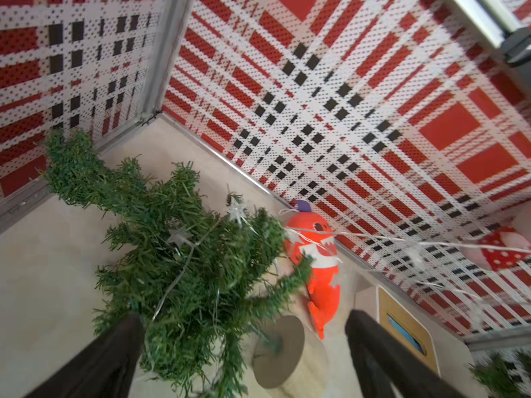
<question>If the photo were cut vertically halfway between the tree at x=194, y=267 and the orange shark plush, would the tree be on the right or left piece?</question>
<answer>Left.</answer>
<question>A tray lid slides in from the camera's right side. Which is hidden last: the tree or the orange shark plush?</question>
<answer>The tree.</answer>
